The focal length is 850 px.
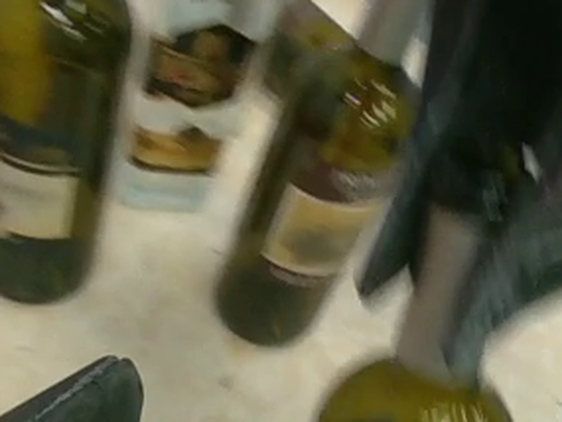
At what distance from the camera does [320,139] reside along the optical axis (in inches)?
17.23

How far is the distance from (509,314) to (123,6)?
0.270m

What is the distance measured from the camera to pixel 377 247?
24.8 cm

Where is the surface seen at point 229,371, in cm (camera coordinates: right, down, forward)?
(-3.1, 10.2, 53.9)

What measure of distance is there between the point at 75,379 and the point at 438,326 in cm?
12.6

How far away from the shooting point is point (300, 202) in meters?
0.462

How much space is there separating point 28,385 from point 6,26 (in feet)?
0.675

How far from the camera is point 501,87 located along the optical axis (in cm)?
22.4

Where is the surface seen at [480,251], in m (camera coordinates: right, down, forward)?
(0.054, 0.011, 0.224)

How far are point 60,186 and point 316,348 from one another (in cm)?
20.4

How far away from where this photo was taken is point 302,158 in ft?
1.472

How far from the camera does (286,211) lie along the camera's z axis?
0.470m

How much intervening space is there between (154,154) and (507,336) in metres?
0.287

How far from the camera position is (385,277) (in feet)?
0.813

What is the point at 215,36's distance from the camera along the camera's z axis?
1.666 ft

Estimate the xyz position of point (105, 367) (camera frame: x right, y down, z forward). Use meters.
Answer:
(-0.027, 0.025, 0.138)

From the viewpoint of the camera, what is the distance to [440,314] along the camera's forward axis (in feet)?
0.763
